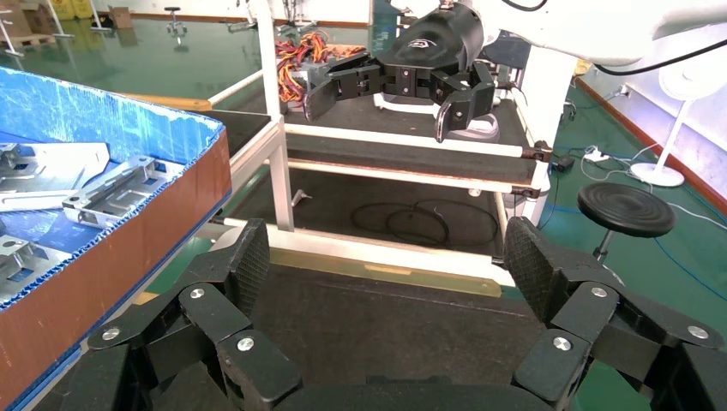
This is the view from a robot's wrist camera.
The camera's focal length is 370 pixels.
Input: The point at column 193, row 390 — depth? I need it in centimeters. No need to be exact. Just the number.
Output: 43
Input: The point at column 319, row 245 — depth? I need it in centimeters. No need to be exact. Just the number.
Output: 70
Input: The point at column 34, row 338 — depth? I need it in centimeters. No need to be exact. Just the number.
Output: 22
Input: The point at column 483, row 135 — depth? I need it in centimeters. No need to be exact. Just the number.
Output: 103
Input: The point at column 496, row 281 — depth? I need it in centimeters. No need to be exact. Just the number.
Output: 63
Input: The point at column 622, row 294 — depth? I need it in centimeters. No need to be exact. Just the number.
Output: 10
